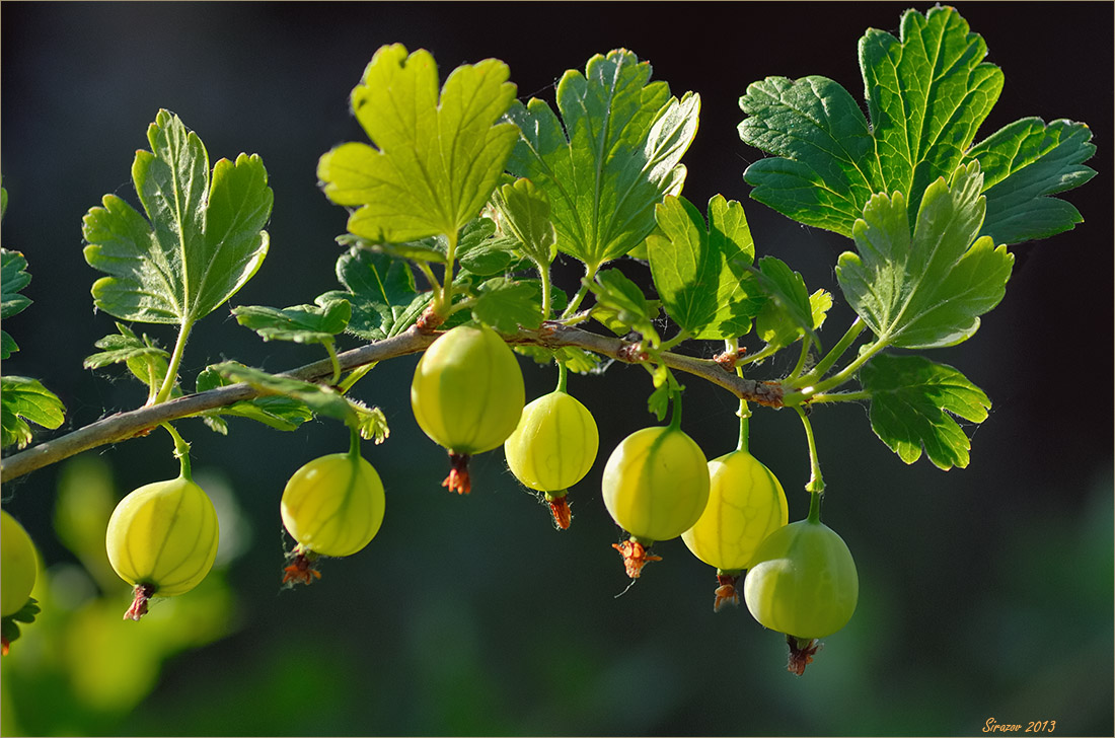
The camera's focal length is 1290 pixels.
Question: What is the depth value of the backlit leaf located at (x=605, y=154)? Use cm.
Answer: About 18.0 cm.

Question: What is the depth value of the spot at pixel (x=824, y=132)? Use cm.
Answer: About 18.8 cm.

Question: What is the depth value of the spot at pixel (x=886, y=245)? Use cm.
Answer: About 17.6 cm.

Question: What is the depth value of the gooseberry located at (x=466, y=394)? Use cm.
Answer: About 15.8 cm.

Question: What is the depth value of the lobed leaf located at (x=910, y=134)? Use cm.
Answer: About 18.4 cm.

